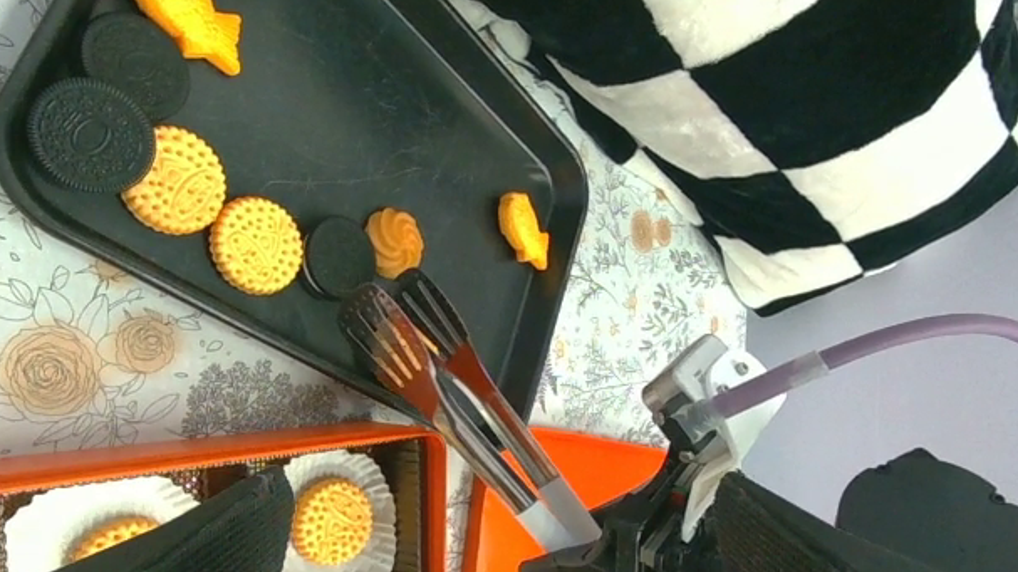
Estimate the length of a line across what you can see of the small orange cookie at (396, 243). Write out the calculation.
Physical size ≈ 3.7 cm
Endpoints: (386, 209), (404, 270)
Apparent size = √((404 − 386)² + (270 − 209)²) = 64 px
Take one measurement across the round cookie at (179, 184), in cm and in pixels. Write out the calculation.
Physical size ≈ 4.8 cm
Endpoints: (157, 231), (201, 140)
Apparent size = √((201 − 157)² + (231 − 140)²) = 101 px
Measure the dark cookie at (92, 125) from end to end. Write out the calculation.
Physical size ≈ 4.5 cm
Endpoints: (92, 79), (92, 192)
Apparent size = 192 − 79 = 113 px
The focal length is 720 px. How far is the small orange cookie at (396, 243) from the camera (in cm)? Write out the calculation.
Distance from the camera = focal length × physical size ÷ apparent size = 720 × 3.7 ÷ 64 = 41.6 cm
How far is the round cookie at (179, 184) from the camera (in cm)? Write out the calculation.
Distance from the camera = focal length × physical size ÷ apparent size = 720 × 4.8 ÷ 101 = 34.2 cm
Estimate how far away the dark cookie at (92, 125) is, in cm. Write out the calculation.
Distance from the camera = focal length × physical size ÷ apparent size = 720 × 4.5 ÷ 113 = 28.7 cm
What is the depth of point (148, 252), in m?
0.33
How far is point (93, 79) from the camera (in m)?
0.30
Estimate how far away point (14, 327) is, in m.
0.29
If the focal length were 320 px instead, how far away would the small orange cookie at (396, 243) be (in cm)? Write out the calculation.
Distance from the camera = focal length × physical size ÷ apparent size = 320 × 3.7 ÷ 64 = 18.5 cm
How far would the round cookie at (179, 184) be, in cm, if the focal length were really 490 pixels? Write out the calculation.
Distance from the camera = focal length × physical size ÷ apparent size = 490 × 4.8 ÷ 101 = 23.3 cm
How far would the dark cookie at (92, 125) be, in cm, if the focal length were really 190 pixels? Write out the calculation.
Distance from the camera = focal length × physical size ÷ apparent size = 190 × 4.5 ÷ 113 = 7.6 cm
